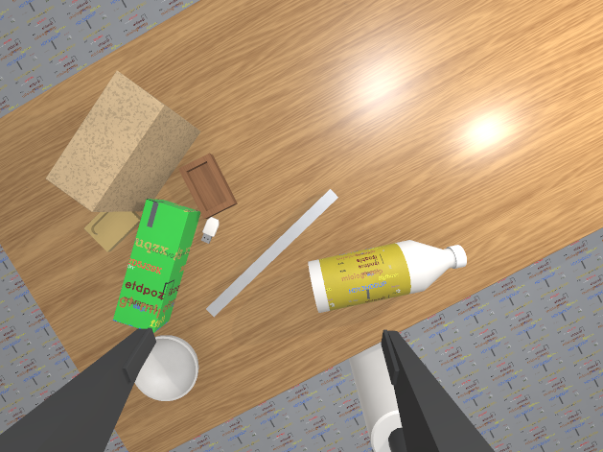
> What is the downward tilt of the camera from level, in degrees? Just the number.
86
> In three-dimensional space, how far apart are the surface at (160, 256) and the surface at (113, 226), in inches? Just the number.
4
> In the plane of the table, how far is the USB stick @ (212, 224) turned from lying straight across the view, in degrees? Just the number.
67
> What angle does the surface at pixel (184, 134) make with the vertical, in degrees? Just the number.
0
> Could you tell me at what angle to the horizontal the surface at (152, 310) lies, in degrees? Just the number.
0
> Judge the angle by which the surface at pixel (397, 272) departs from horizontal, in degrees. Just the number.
9
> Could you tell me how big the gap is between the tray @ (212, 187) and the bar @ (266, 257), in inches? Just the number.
3
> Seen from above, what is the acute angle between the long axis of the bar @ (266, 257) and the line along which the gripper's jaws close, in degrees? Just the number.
44
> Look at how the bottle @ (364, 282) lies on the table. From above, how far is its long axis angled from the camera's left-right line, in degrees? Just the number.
12
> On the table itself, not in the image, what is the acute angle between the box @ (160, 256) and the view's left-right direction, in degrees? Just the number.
72
